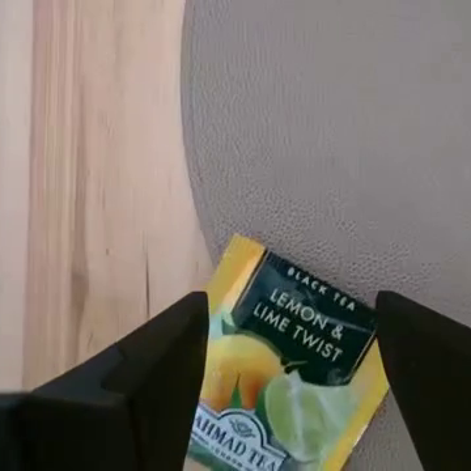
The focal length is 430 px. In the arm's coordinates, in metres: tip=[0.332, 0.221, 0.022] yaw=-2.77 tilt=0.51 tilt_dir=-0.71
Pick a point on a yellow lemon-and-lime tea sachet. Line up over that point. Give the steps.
Yellow lemon-and-lime tea sachet: at (284, 373)
Going straight down, the gripper lands at: (299, 311)
Offset right in the image ≈ -0.004 m
Offset up in the image ≈ -0.017 m
Image right, in the arm's axes = (cos(yaw), sin(yaw)) = (cos(-2.77), sin(-2.77)) = (-0.932, -0.363)
Image up, in the arm's axes = (-sin(yaw), cos(yaw)) = (0.363, -0.932)
Move = offset right · image right + offset up · image up = -0.004 · (-0.932, -0.363) + (-0.017) · (0.363, -0.932) = (-0.002, 0.017) m
Goal = tip + move = (0.332, 0.221) + (-0.002, 0.017) = (0.330, 0.238) m
Distance to move = √((-0.002)² + 0.017²) = 0.017 m
Lined up to begin with (within 0.02 m)? 0.017 < 0.02, so yes
